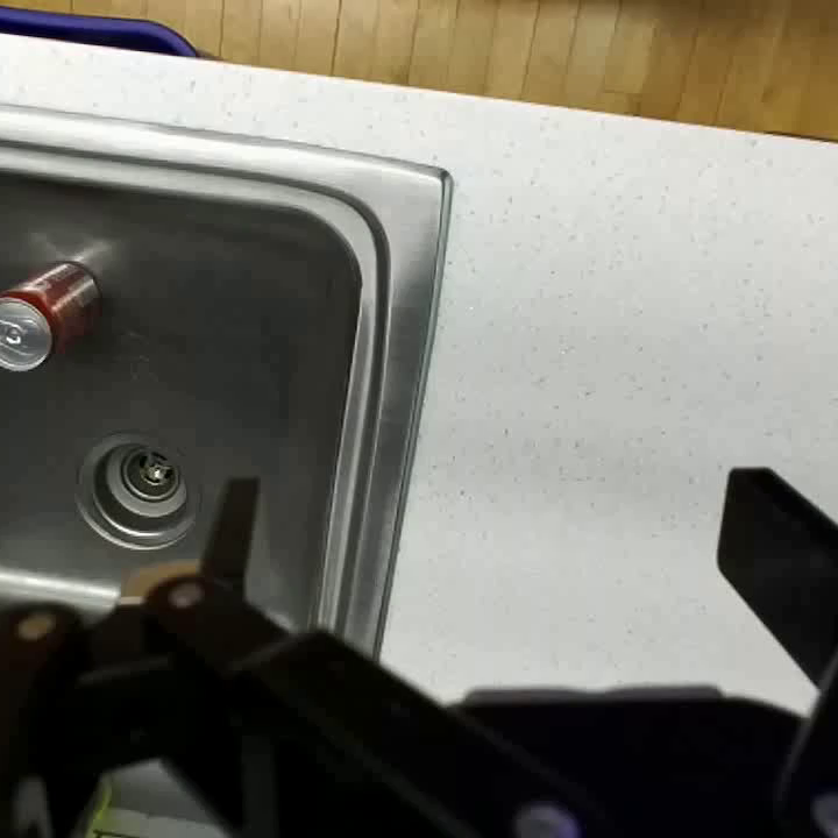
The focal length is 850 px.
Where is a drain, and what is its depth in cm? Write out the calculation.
Position in the image: (136, 498)
Edges: (91, 451), (179, 539)
Apparent size = sqrt((179 - 91)^2 + (539 - 451)^2) = 124 px
Real size: about 11.2 cm
Depth = focal length * real size / apparent size = 850 * 11.2 / 124 = 76.8 cm
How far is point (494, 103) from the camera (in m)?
0.494
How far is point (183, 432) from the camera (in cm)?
73.5
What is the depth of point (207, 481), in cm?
74.9
